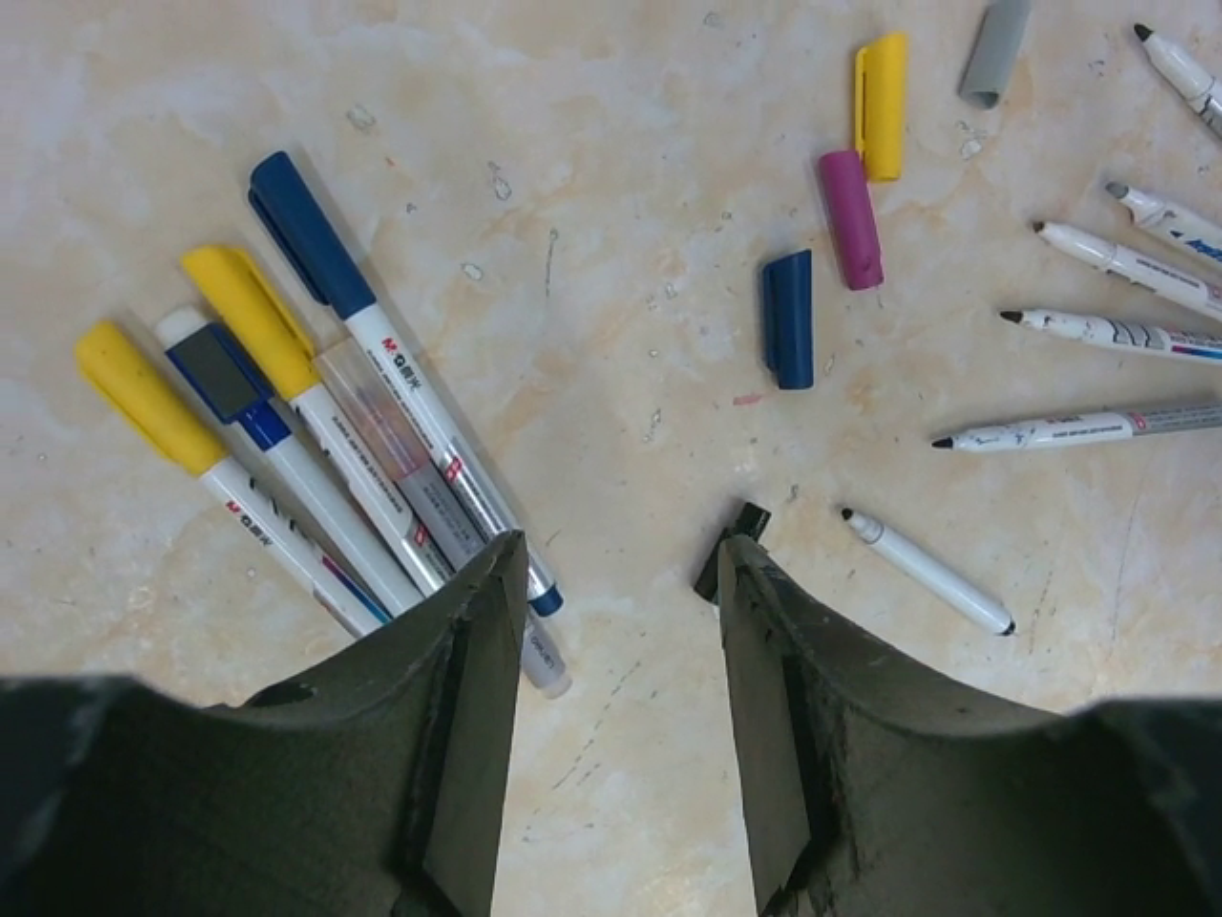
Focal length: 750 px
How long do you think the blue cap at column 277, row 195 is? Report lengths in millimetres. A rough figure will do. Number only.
41
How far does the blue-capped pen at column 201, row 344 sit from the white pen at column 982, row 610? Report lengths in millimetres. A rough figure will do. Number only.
258
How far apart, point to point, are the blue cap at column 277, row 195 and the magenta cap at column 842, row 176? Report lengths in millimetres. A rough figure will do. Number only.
157
